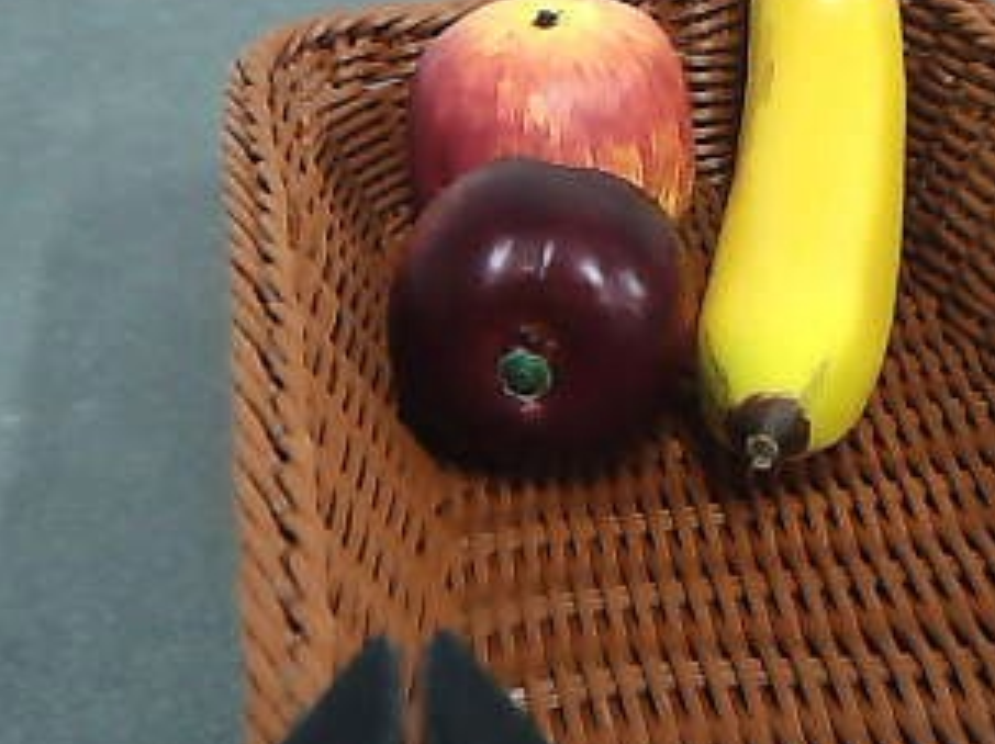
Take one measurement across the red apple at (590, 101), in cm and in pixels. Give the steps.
True size ≈ 6.5 cm
Endpoints: (413, 85), (688, 110)
Size in the image = sqrt((688 - 413)^2 + (110 - 85)^2) = 276 px
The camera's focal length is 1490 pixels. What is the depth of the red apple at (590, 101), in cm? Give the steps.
Distance = focal length * true size / size in the image = 1490 * 6.5 / 276 = 35.1 cm
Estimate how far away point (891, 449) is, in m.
0.32
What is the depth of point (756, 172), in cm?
33.9
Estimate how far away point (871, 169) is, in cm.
33.3
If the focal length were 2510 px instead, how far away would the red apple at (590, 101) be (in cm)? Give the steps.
Distance = focal length * true size / size in the image = 2510 * 6.5 / 276 = 59.1 cm
